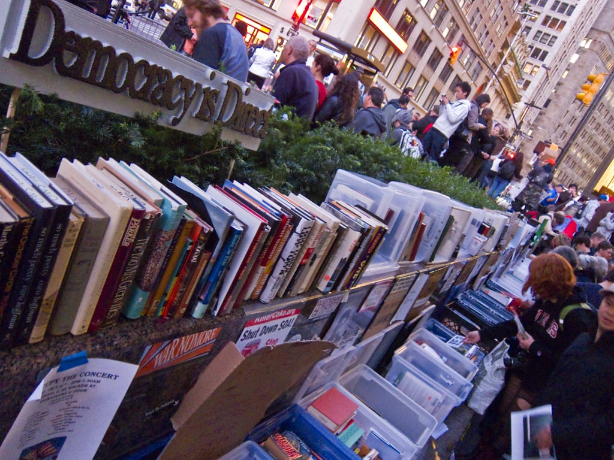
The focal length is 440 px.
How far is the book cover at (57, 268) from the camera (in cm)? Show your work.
Opposite edges: (79, 209), (34, 343)
True span ≈ 38.7 cm
Apparent span = sqrt((79 - 34)^2 + (343 - 209)^2) = 141 px
Distance from the camera = focal length * true span / apparent span = 440 * 38.7 / 141 = 120.8 cm
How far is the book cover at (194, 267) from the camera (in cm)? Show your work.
Opposite edges: (207, 224), (178, 319)
True span ≈ 35.5 cm
Apparent span = sqrt((207 - 178)^2 + (319 - 224)^2) = 99 px
Distance from the camera = focal length * true span / apparent span = 440 * 35.5 / 99 = 157.8 cm
